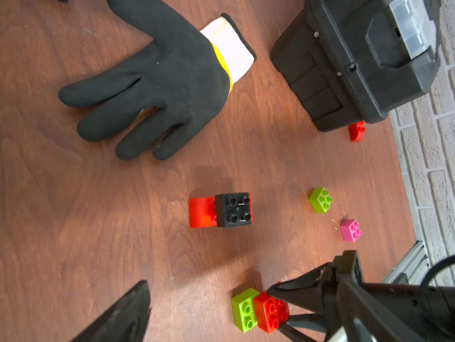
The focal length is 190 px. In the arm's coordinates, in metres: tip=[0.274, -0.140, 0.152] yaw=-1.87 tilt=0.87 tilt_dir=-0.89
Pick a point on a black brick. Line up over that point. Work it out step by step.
Black brick: pixel (233, 209)
Spot straight below the gripper: (174, 250)
Error right in the image: about 0.042 m
Error up in the image: about 0.040 m
Image right, in the arm's axes = (cos(yaw), sin(yaw)) = (cos(-1.87), sin(-1.87)) = (-0.295, -0.956)
Image up, in the arm's axes = (-sin(yaw), cos(yaw)) = (0.956, -0.295)
Move = error right * image right + error up * image up = 0.042 * (-0.295, -0.956) + 0.040 * (0.956, -0.295) = (0.026, -0.052) m
Goal = tip + move = (0.274, -0.140) + (0.026, -0.052) = (0.300, -0.192) m
Length of the move = sqrt(0.026^2 + (-0.052)^2) = 0.058 m
Lined up before the move (within 0.02 m)? 0.058 >= 0.02, so no
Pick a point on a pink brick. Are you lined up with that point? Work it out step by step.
Pink brick: pixel (350, 230)
Spot straight below the gripper: (174, 250)
Error right in the image: about 0.338 m
Error up in the image: about 0.014 m
Image right, in the arm's axes = (cos(yaw), sin(yaw)) = (cos(-1.87), sin(-1.87)) = (-0.295, -0.956)
Image up, in the arm's axes = (-sin(yaw), cos(yaw)) = (0.956, -0.295)
Move = error right * image right + error up * image up = 0.338 * (-0.295, -0.956) + 0.014 * (0.956, -0.295) = (-0.086, -0.327) m
Goal = tip + move = (0.274, -0.140) + (-0.086, -0.327) = (0.188, -0.467) m
Length of the move = sqrt((-0.086)^2 + (-0.327)^2) = 0.338 m
Lined up (within 0.02 m)? 0.338 >= 0.02, so no
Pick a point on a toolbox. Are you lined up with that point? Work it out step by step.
Toolbox: pixel (352, 59)
Spot straight below the gripper: (174, 250)
Error right in the image: about 0.200 m
Error up in the image: about 0.243 m
Image right, in the arm's axes = (cos(yaw), sin(yaw)) = (cos(-1.87), sin(-1.87)) = (-0.295, -0.956)
Image up, in the arm's axes = (-sin(yaw), cos(yaw)) = (0.956, -0.295)
Move = error right * image right + error up * image up = 0.200 * (-0.295, -0.956) + 0.243 * (0.956, -0.295) = (0.173, -0.263) m
Goal = tip + move = (0.274, -0.140) + (0.173, -0.263) = (0.447, -0.403) m
Length of the move = sqrt(0.173^2 + (-0.263)^2) = 0.315 m
Lined up (within 0.02 m)? 0.315 >= 0.02, so no
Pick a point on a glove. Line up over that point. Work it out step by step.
Glove: pixel (169, 76)
Spot straight below the gripper: (174, 250)
Error right in the image: about -0.025 m
Error up in the image: about 0.182 m
Image right, in the arm's axes = (cos(yaw), sin(yaw)) = (cos(-1.87), sin(-1.87)) = (-0.295, -0.956)
Image up, in the arm's axes = (-sin(yaw), cos(yaw)) = (0.956, -0.295)
Move = error right * image right + error up * image up = -0.025 * (-0.295, -0.956) + 0.182 * (0.956, -0.295) = (0.181, -0.030) m
Goal = tip + move = (0.274, -0.140) + (0.181, -0.030) = (0.455, -0.170) m
Length of the move = sqrt(0.181^2 + (-0.030)^2) = 0.183 m
Lined up before the move (within 0.02 m)? 0.183 >= 0.02, so no
